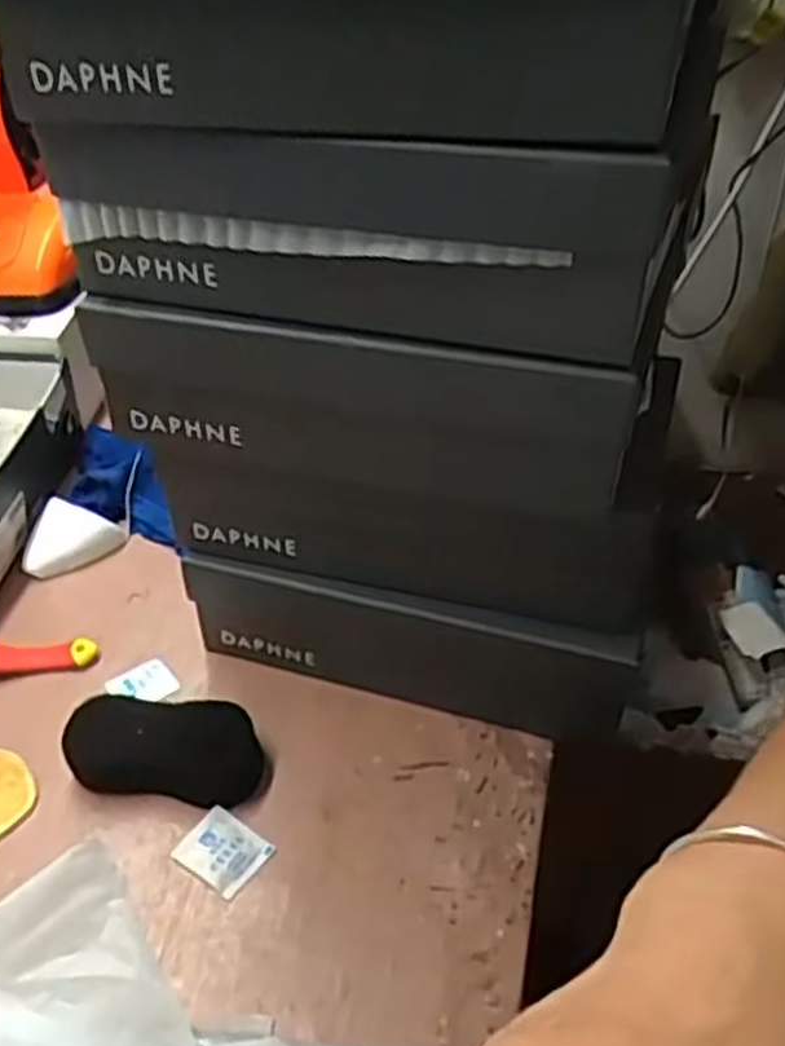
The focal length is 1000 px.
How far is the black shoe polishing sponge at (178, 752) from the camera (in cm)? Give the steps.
Edge pixels: (61, 749), (270, 761)
Real size: about 13.9 cm
Size in pixels = sqrt((270 - 61)^2 + (761 - 749)^2) = 209 px
Depth = focal length * real size / size in pixels = 1000 * 13.9 / 209 = 66.5 cm
